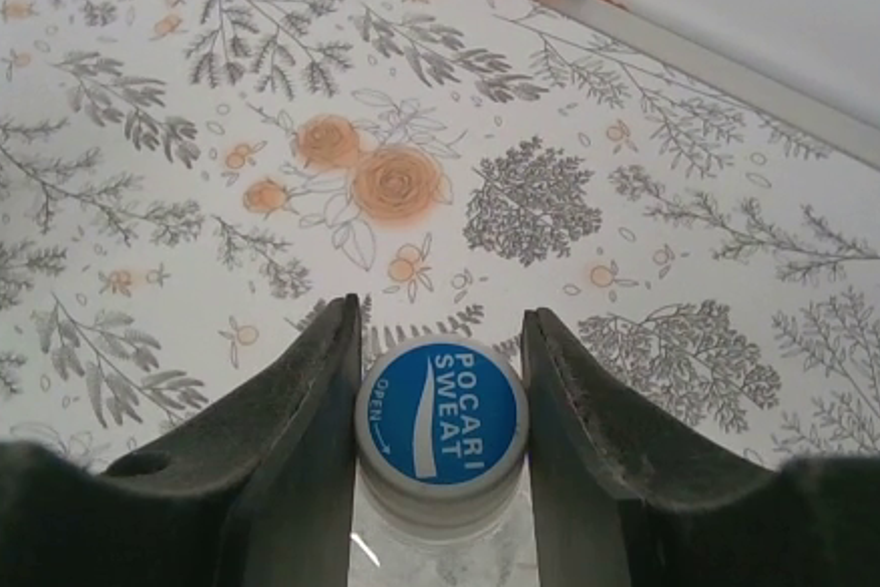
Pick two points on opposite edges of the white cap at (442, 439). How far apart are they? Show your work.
Actual size ≈ 3.3 cm
Edge pixels: (442, 336), (442, 537)
Size in the image = 537 - 336 = 201 px
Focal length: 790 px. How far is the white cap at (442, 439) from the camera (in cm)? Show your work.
Depth = focal length * actual size / size in the image = 790 * 3.3 / 201 = 13.0 cm
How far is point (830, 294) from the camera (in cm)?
30.9
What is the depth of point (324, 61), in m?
0.390
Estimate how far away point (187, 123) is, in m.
0.375
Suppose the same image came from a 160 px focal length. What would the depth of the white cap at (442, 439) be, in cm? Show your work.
Depth = focal length * actual size / size in the image = 160 * 3.3 / 201 = 2.6 cm
